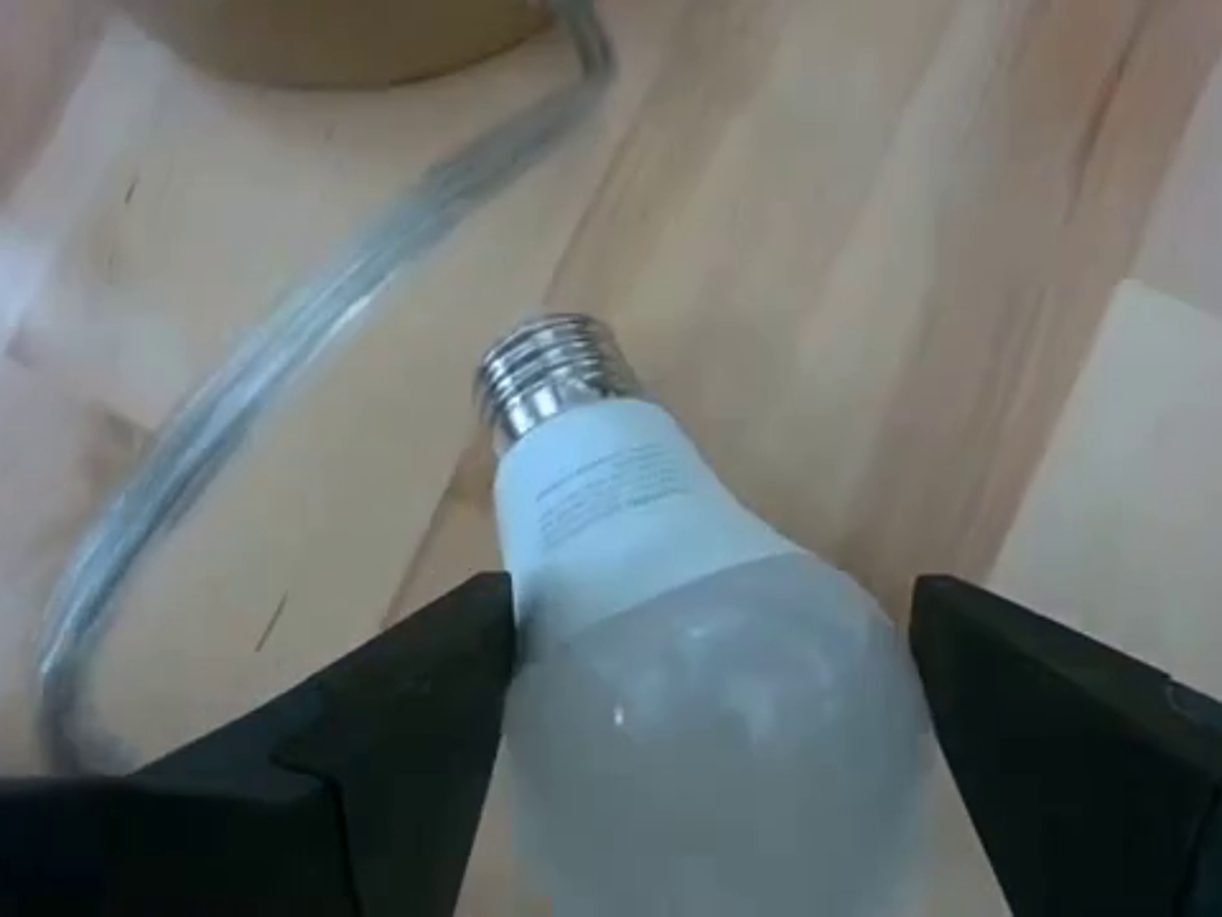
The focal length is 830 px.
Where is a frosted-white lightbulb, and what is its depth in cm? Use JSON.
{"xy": [696, 676], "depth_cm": 8.9}
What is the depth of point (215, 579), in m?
0.133
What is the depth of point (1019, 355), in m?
0.130
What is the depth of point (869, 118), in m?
0.138
